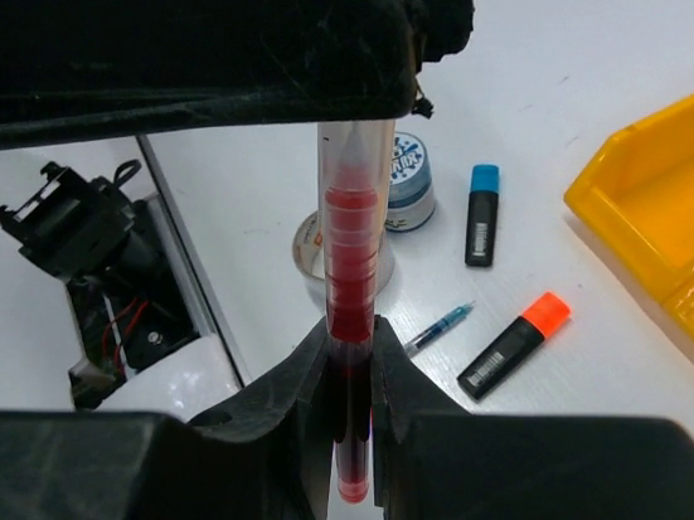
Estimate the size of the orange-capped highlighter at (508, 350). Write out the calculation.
True size ≈ 10.5 cm
Edge pixels: (465, 391), (561, 301)
Size in the image = √((561 − 465)² + (391 − 301)²) = 132 px
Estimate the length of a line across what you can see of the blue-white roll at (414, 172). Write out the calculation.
True size ≈ 8.3 cm
Edge pixels: (408, 230), (418, 138)
Size in the image = √((418 − 408)² + (230 − 138)²) = 93 px
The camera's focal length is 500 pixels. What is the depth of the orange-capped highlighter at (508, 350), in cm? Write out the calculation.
Depth = focal length × true size ÷ size in the image = 500 × 10.5 ÷ 132 = 39.8 cm
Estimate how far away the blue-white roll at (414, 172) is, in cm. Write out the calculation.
Depth = focal length × true size ÷ size in the image = 500 × 8.3 ÷ 93 = 44.6 cm
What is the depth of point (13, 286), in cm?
54.3
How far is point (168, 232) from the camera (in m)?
0.533
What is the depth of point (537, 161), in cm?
48.2
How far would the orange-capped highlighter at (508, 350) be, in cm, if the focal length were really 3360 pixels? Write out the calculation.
Depth = focal length × true size ÷ size in the image = 3360 × 10.5 ÷ 132 = 267.3 cm
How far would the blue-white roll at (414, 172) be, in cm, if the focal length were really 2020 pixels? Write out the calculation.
Depth = focal length × true size ÷ size in the image = 2020 × 8.3 ÷ 93 = 180.3 cm
